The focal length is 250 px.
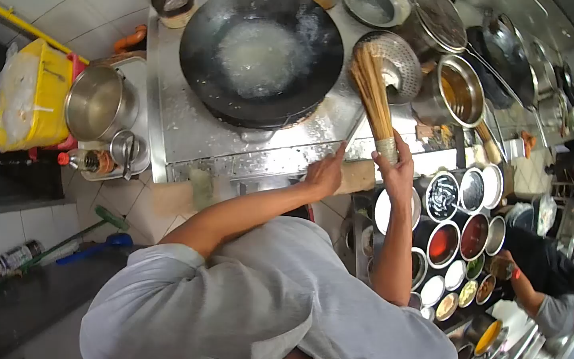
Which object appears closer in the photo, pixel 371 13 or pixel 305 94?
pixel 305 94

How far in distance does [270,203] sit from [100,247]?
159.2 cm

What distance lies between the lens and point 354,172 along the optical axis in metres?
0.737

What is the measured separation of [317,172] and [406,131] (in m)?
0.433

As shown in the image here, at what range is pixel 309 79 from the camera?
0.616 meters

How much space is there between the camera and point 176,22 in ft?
2.183

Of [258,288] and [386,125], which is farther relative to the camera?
[386,125]

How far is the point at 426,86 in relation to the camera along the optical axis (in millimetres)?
693

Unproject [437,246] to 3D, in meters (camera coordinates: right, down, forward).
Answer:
(0.497, 0.220, 0.667)

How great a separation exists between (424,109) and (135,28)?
1441 mm

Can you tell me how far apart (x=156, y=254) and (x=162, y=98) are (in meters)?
0.630

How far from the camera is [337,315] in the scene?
9.24 inches

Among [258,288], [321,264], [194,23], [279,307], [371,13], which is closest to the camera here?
[279,307]

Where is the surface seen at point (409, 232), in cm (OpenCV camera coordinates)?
(24.9, 10.7, 44.3)

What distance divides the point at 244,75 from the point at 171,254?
0.537m

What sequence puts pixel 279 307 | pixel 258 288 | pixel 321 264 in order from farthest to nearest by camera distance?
1. pixel 321 264
2. pixel 258 288
3. pixel 279 307

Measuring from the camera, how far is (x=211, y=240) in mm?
391

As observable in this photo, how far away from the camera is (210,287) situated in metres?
0.229

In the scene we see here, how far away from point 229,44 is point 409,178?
605mm

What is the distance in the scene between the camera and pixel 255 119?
0.594 meters

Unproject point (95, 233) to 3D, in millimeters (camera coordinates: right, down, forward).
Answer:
(-1360, 420, 1338)

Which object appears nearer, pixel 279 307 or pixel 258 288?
pixel 279 307

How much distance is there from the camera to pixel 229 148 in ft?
2.458
